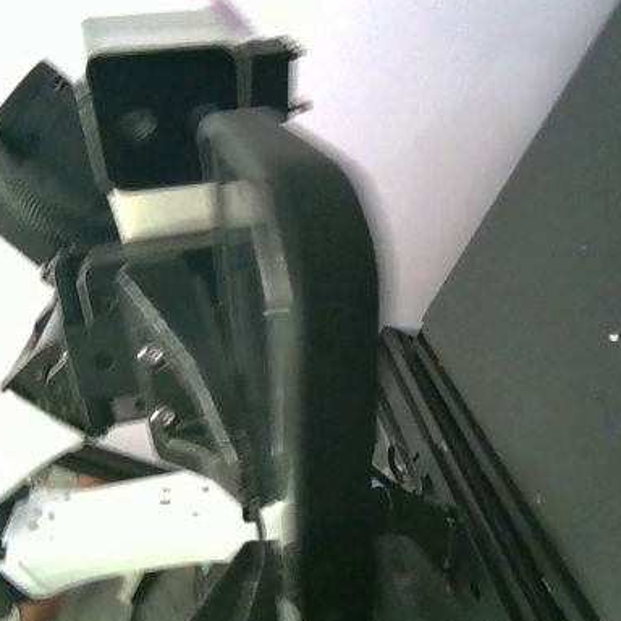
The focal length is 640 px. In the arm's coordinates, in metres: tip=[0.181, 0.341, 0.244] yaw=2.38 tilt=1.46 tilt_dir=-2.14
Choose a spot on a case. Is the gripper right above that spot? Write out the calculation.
Case: at (317, 332)
Where the gripper would land: right of the picture
Offset right in the picture ≈ 0.038 m (measured parallel to the ground, though from here the point appears left of the landing spot)
Offset up in the picture ≈ 0.001 m
Picture right, in the arm's axes = (cos(yaw), sin(yaw)) = (cos(2.38), sin(2.38)) = (-0.724, 0.690)
Picture up, in the arm's axes = (-sin(yaw), cos(yaw)) = (-0.690, -0.724)
Move = offset right × picture right + offset up × picture up = 0.038 × (-0.724, 0.690) + 0.001 × (-0.690, -0.724) = (-0.028, 0.025) m
Goal = tip + move = (0.181, 0.341) + (-0.028, 0.025) = (0.153, 0.366) m
Distance to move = √((-0.028)² + 0.025²) = 0.038 m
Lined up (within 0.02 m)? 0.038 ≥ 0.02, so no
